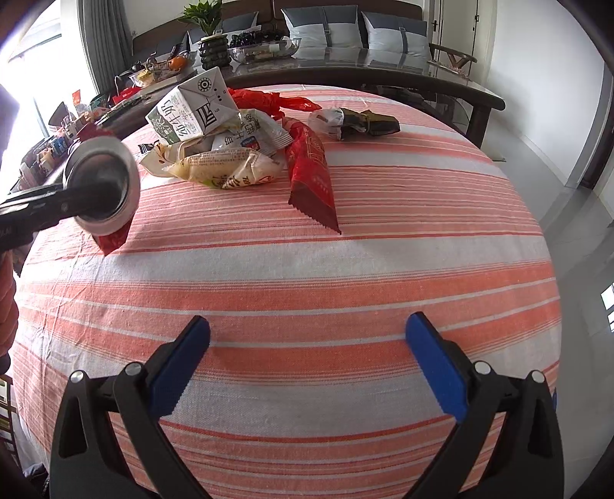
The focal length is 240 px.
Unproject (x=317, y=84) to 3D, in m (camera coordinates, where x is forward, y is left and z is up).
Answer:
(0.411, -0.025, 0.364)

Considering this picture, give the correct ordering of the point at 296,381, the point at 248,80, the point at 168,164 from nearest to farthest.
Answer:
the point at 296,381, the point at 168,164, the point at 248,80

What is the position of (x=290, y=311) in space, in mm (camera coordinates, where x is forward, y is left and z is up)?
(119, 8, -29)

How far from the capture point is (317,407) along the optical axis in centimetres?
9.0

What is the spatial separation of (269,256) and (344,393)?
87 millimetres

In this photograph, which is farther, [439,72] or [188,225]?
[439,72]

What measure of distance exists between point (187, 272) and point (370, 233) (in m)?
0.120

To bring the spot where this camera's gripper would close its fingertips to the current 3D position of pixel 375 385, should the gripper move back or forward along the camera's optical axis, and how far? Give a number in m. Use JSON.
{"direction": "back", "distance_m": 0.035}

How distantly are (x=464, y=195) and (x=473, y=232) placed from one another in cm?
4.4

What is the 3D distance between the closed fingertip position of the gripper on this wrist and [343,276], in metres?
0.031

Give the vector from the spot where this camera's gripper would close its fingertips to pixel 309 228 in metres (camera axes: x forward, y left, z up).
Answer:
(0.023, -0.001, 0.053)

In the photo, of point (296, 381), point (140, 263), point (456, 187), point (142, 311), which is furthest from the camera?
point (456, 187)

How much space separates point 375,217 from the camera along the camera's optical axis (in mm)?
156

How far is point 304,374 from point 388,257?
0.082 m

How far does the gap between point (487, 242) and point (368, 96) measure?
0.330 meters

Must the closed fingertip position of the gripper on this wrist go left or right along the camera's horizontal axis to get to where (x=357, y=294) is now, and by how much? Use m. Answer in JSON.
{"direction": "right", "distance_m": 0.026}

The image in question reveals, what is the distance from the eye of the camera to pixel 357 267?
0.437 ft

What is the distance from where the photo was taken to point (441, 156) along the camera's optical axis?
20.9 centimetres

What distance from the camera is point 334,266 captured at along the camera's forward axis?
0.134m

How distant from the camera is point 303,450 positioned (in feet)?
0.254

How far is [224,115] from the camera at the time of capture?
0.507ft

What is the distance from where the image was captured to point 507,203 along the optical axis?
0.544ft

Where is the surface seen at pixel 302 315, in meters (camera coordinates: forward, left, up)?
(0.118, 0.002, -0.031)

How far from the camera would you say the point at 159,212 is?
0.173m

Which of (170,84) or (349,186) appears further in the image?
(170,84)

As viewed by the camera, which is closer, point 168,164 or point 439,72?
point 168,164

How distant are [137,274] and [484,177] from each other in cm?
32.7
